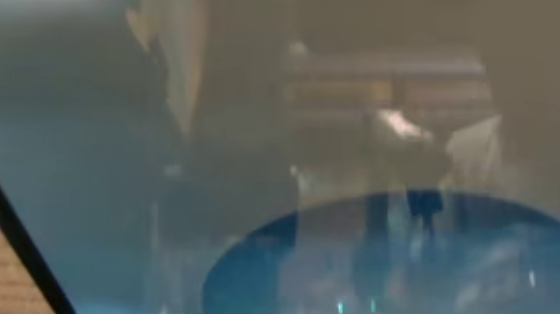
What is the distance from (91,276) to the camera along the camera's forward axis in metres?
0.08

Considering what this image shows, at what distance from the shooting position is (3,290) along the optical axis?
0.15m

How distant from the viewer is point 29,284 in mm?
148

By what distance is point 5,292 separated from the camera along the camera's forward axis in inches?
5.86
